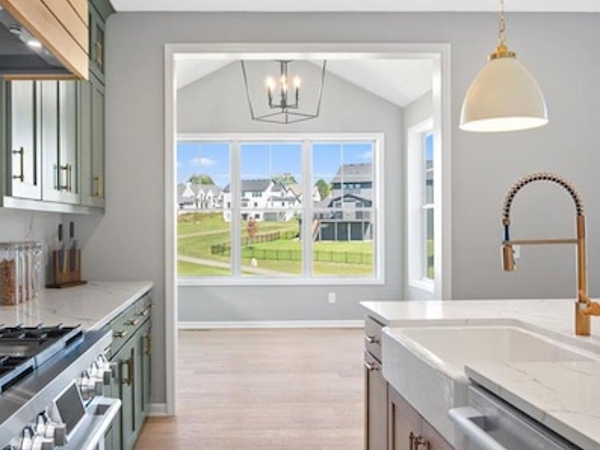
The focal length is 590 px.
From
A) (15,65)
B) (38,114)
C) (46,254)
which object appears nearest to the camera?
(15,65)

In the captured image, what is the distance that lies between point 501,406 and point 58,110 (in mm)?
2343

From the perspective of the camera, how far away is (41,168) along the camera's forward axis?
8.26 feet

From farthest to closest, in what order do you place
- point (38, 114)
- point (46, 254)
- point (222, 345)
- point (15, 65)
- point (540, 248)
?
1. point (222, 345)
2. point (540, 248)
3. point (46, 254)
4. point (38, 114)
5. point (15, 65)

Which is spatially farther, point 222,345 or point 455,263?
point 222,345

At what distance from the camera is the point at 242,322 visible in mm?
7076

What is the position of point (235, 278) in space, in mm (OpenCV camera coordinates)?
(-796, 650, 7120)

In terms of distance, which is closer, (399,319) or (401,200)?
(399,319)

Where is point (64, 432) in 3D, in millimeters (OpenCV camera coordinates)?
(-529, 467, 1285)

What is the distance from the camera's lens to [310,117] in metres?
7.11

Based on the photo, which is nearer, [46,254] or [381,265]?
[46,254]

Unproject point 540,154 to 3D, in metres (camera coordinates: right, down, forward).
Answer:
(1.58, -0.47, 4.11)

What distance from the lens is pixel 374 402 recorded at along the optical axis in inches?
104

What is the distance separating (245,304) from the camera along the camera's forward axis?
709 cm

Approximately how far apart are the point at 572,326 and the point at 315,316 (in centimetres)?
499

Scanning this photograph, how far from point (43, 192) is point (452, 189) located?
262cm

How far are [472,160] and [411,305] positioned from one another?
1.57 metres

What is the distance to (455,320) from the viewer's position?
2466 millimetres

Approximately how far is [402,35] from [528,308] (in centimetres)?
204

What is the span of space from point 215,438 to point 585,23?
3596 mm

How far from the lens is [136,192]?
3.83m

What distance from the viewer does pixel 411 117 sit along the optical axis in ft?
23.0

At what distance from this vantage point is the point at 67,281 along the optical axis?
3462mm
